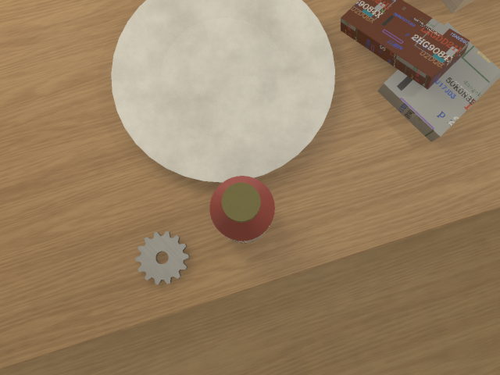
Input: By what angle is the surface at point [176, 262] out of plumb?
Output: 90°.
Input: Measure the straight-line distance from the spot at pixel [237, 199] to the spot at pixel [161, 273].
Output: 17.7 cm.
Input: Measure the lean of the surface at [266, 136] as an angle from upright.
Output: 73°.
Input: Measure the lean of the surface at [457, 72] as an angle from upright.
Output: 90°.
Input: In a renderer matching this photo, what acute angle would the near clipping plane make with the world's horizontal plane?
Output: 9°.
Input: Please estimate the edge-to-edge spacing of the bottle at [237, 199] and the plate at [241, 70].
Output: 1.0 cm.
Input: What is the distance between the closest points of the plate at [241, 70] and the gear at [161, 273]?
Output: 6.3 cm.
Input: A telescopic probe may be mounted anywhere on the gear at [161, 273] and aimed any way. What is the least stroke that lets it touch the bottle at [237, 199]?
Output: 4.2 cm.
